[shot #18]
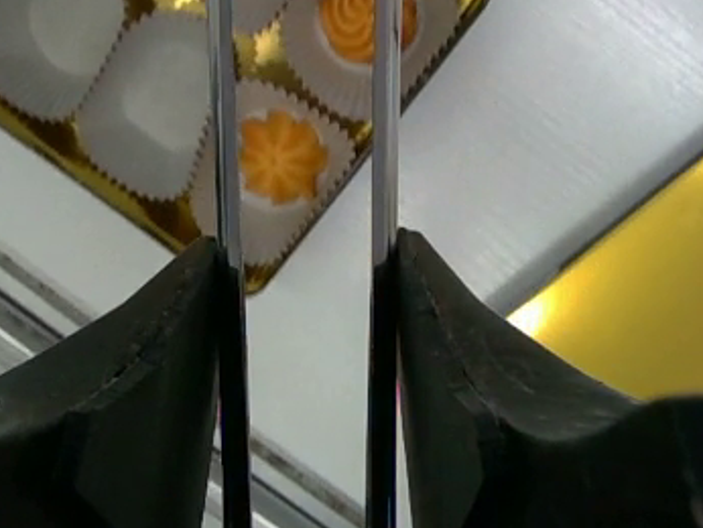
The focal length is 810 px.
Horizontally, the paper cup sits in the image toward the left.
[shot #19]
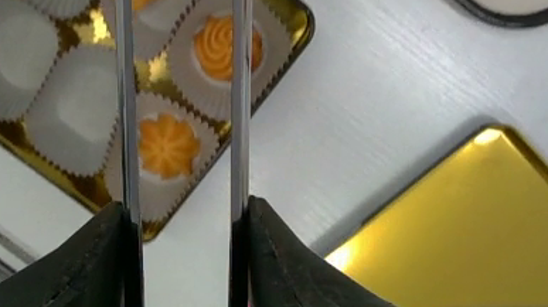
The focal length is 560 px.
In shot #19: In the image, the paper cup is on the left.
